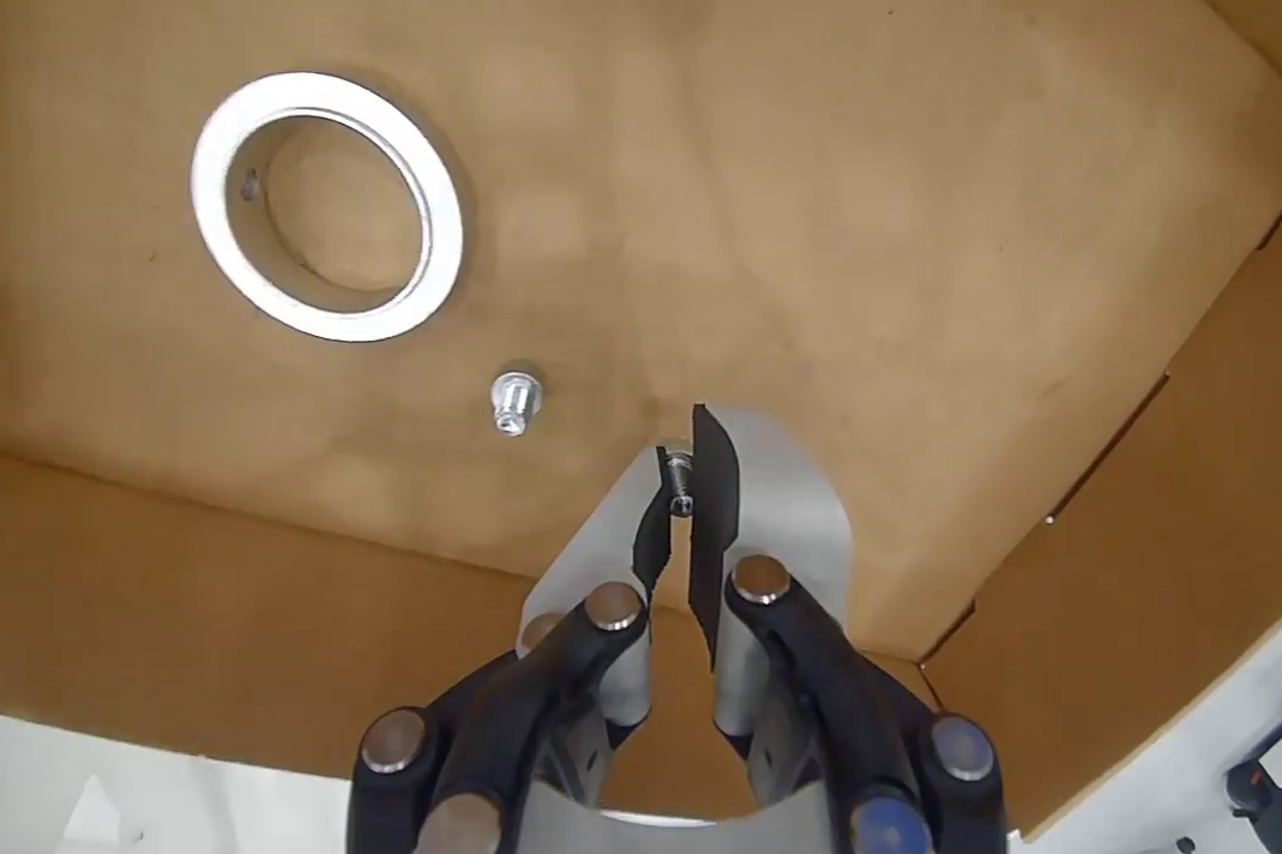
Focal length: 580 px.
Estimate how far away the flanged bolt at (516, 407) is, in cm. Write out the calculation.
Actual span ≈ 1.6 cm
Opposite edges: (516, 370), (516, 435)
Span in the image = 435 - 370 = 65 px
Distance = focal length × actual span / span in the image = 580 × 1.6 / 65 = 14.3 cm
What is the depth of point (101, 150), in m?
0.110
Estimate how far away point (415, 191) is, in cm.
11.6
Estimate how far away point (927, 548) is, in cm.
19.0
